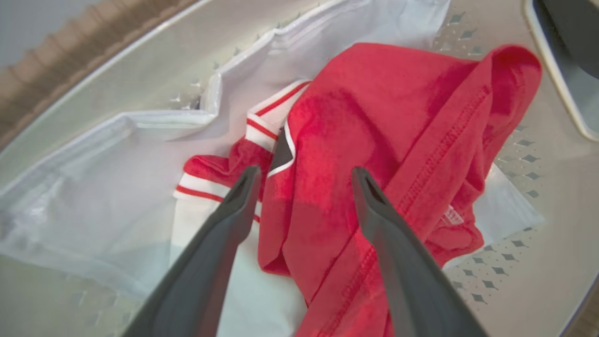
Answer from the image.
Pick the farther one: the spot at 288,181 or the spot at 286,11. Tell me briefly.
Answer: Farther: the spot at 288,181
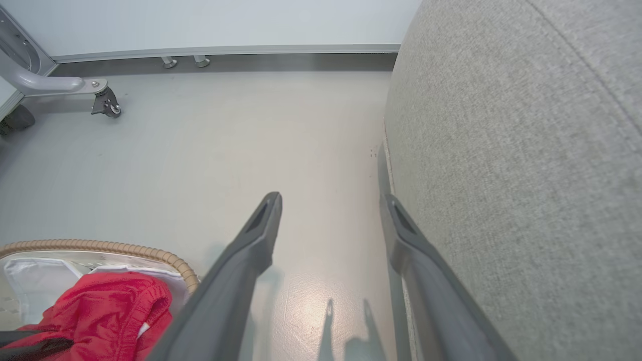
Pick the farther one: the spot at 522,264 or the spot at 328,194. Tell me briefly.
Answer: Farther: the spot at 328,194
